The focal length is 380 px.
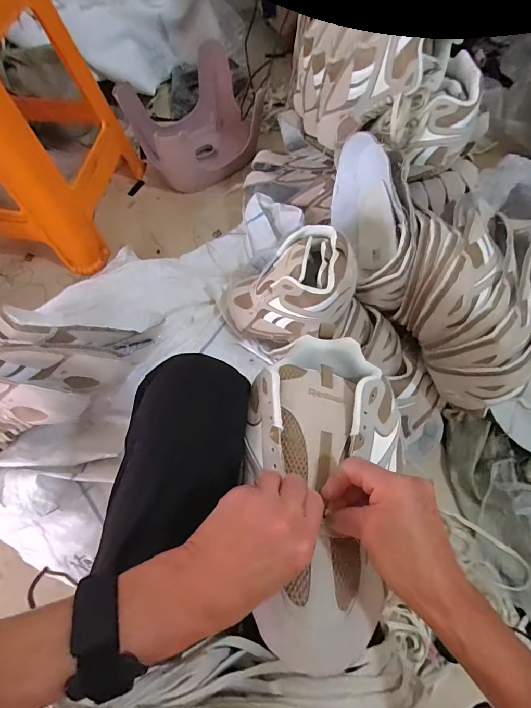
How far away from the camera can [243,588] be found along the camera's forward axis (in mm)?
222

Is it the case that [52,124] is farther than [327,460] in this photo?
Yes

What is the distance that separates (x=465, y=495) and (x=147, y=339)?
60.0 cm

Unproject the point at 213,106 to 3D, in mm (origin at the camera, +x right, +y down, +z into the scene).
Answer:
(-141, -674, 1037)

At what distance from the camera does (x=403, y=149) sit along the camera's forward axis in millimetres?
636

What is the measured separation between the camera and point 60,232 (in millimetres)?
801

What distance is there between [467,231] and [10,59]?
3.722 ft

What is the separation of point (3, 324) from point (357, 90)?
0.639 meters

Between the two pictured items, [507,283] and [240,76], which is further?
[240,76]

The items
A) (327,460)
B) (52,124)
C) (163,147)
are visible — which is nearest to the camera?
(327,460)

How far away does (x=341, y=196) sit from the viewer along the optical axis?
697mm

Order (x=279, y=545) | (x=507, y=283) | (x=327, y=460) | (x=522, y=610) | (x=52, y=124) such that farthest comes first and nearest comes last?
1. (x=52, y=124)
2. (x=522, y=610)
3. (x=507, y=283)
4. (x=327, y=460)
5. (x=279, y=545)

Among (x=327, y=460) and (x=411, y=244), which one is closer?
(x=327, y=460)

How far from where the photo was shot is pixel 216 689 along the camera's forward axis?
28.0 centimetres

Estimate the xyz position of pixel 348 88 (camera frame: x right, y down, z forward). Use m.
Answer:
(0.126, -0.407, 0.583)

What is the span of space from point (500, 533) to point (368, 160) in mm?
653

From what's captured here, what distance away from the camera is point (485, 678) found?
0.208 m

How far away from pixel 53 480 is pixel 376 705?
1.574 ft

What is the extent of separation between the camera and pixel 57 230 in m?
0.793

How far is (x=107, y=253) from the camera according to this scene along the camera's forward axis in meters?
0.886

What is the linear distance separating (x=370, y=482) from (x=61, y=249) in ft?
2.677

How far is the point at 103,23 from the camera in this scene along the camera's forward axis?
1.021 m

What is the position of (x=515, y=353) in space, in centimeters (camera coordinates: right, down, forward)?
(33.4, 0.0, 50.9)
